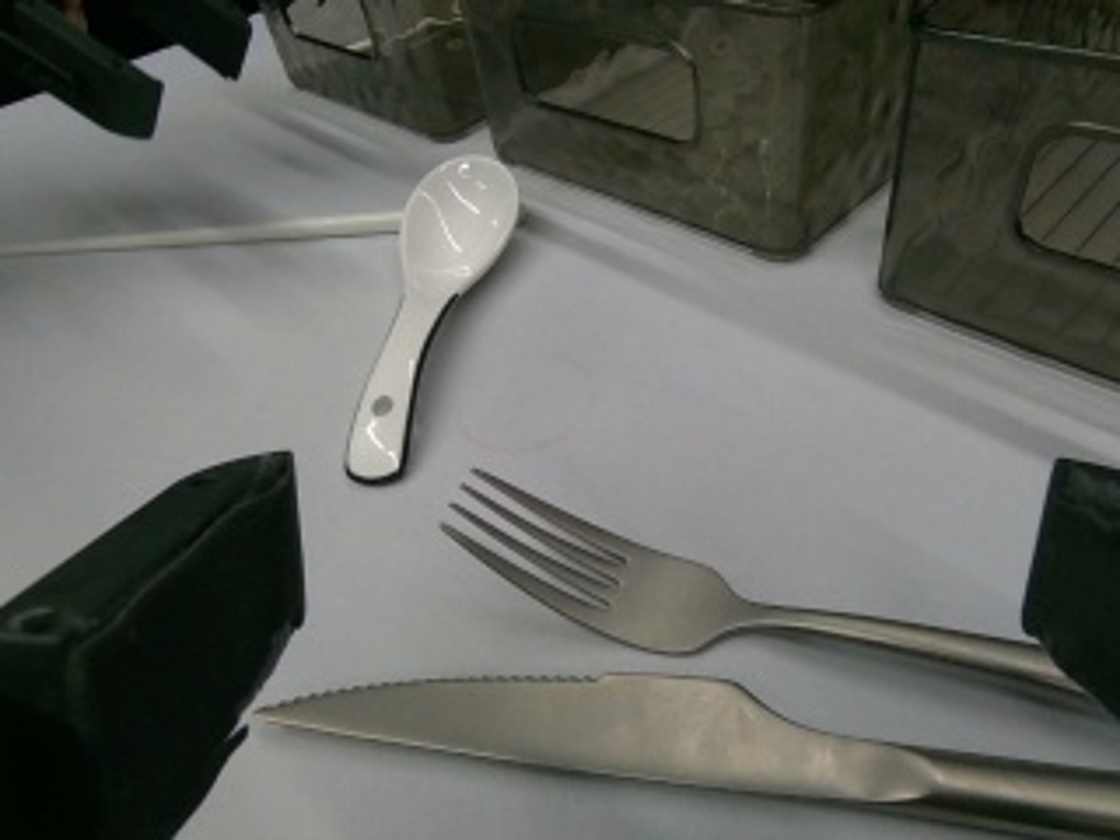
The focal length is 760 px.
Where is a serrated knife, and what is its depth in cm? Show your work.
Position in the image: (680, 729)
Endpoints: (730, 789), (744, 692)
Apparent size = sqrt((744 - 730)**2 + (789 - 692)**2) = 98 px
True size ~ 1.7 cm
Distance from the camera = focal length * true size / apparent size = 760 * 1.7 / 98 = 13.2 cm
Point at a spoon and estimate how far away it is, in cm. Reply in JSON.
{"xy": [456, 222], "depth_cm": 26.2}
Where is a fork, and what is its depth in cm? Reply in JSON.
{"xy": [638, 593], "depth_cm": 16.4}
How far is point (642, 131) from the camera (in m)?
0.248
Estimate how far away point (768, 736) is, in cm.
13.9
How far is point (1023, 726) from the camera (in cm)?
13.3
